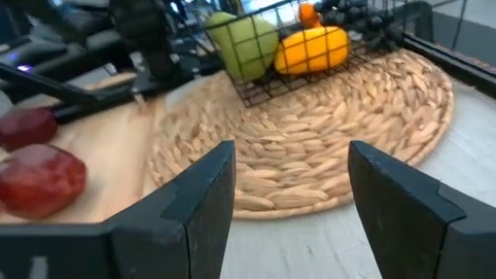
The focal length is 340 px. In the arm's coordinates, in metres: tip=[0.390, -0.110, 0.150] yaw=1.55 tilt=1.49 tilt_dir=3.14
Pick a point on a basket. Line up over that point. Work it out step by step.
Basket: pixel (295, 23)
Spot straight below the gripper: below the picture
Error right in the picture ≈ 0.022 m
Error up in the picture ≈ 0.422 m
Picture right, in the arm's axes = (cos(yaw), sin(yaw)) = (cos(1.55), sin(1.55)) = (0.021, 1.000)
Picture up, in the arm's axes = (-sin(yaw), cos(yaw)) = (-1.000, 0.021)
Move = error right * picture right + error up * picture up = 0.022 * (0.021, 1.000) + 0.422 * (-1.000, 0.021) = (-0.422, 0.031) m
New position = tip + move = (0.390, -0.110) + (-0.422, 0.031) = (-0.032, -0.079) m
Distance to move = sqrt((-0.422)^2 + 0.031^2) = 0.423 m
Lined up to begin with (within 0.02 m)? 0.423 >= 0.02, so no
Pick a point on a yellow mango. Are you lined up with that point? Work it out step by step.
Yellow mango: pixel (314, 50)
Spot straight below the gripper: below the picture
Error right in the picture ≈ 0.034 m
Error up in the picture ≈ 0.324 m
Picture right, in the arm's axes = (cos(yaw), sin(yaw)) = (cos(1.55), sin(1.55)) = (0.021, 1.000)
Picture up, in the arm's axes = (-sin(yaw), cos(yaw)) = (-1.000, 0.021)
Move = error right * picture right + error up * picture up = 0.034 * (0.021, 1.000) + 0.324 * (-1.000, 0.021) = (-0.323, 0.041) m
New position = tip + move = (0.390, -0.110) + (-0.323, 0.041) = (0.067, -0.069) m
Distance to move = sqrt((-0.323)^2 + 0.041^2) = 0.326 m
Lined up (within 0.02 m)? 0.326 >= 0.02, so no
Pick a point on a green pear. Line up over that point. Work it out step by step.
Green pear: pixel (245, 37)
Spot straight below the gripper: below the picture
Error right in the picture ≈ -0.043 m
Error up in the picture ≈ 0.290 m
Picture right, in the arm's axes = (cos(yaw), sin(yaw)) = (cos(1.55), sin(1.55)) = (0.021, 1.000)
Picture up, in the arm's axes = (-sin(yaw), cos(yaw)) = (-1.000, 0.021)
Move = error right * picture right + error up * picture up = -0.043 * (0.021, 1.000) + 0.290 * (-1.000, 0.021) = (-0.291, -0.037) m
New position = tip + move = (0.390, -0.110) + (-0.291, -0.037) = (0.099, -0.147) m
Distance to move = sqrt((-0.291)^2 + (-0.037)^2) = 0.293 m
Lined up to begin with (within 0.02 m)? 0.293 >= 0.02, so no
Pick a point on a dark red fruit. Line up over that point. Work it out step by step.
Dark red fruit: pixel (37, 180)
Spot straight below the gripper: below the picture
Error right in the picture ≈ -0.268 m
Error up in the picture ≈ 0.171 m
Picture right, in the arm's axes = (cos(yaw), sin(yaw)) = (cos(1.55), sin(1.55)) = (0.021, 1.000)
Picture up, in the arm's axes = (-sin(yaw), cos(yaw)) = (-1.000, 0.021)
Move = error right * picture right + error up * picture up = -0.268 * (0.021, 1.000) + 0.171 * (-1.000, 0.021) = (-0.177, -0.264) m
New position = tip + move = (0.390, -0.110) + (-0.177, -0.264) = (0.213, -0.374) m
Distance to move = sqrt((-0.177)^2 + (-0.264)^2) = 0.318 m
Lined up to begin with (within 0.02 m)? 0.318 >= 0.02, so no
